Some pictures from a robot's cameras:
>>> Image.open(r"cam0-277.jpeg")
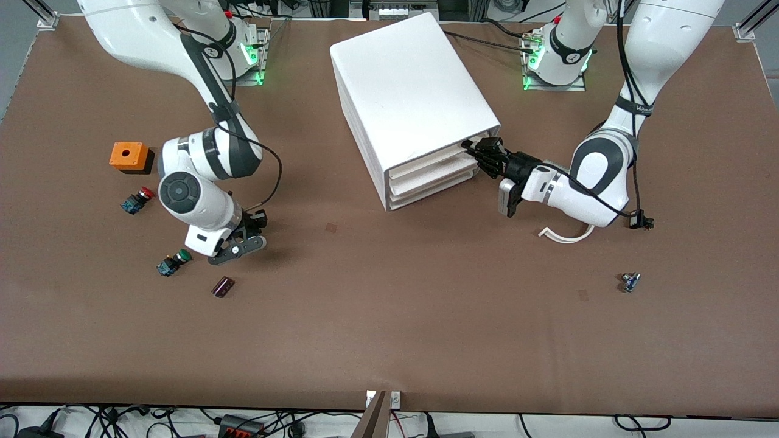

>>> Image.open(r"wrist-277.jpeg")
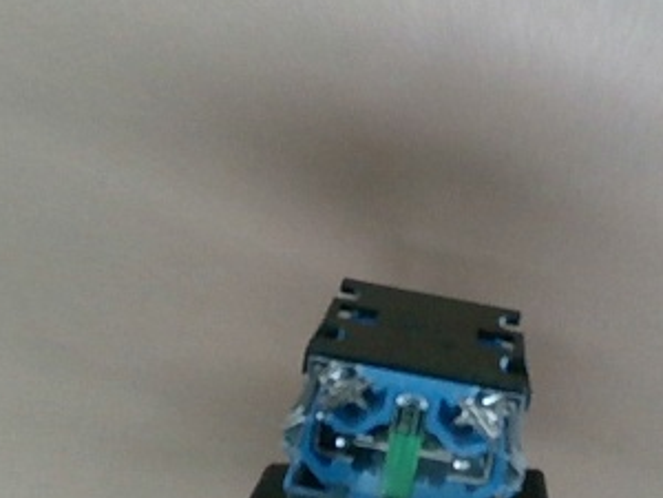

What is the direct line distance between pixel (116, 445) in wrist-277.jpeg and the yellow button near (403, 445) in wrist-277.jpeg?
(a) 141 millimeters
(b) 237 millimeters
(a)
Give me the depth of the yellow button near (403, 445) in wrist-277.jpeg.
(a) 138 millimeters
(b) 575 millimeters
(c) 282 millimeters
(a)
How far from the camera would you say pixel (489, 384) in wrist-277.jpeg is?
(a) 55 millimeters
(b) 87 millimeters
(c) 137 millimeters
(c)
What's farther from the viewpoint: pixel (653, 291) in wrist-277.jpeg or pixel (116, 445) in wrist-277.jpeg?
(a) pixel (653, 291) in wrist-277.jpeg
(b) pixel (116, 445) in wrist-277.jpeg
(b)
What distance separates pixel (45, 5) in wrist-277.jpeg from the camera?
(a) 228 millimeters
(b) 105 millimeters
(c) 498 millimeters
(a)
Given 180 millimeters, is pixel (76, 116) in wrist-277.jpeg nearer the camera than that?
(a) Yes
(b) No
(b)
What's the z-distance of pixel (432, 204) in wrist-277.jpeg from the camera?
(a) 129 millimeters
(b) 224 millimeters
(b)
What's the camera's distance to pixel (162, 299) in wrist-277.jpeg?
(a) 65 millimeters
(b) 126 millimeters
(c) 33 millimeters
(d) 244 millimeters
(d)
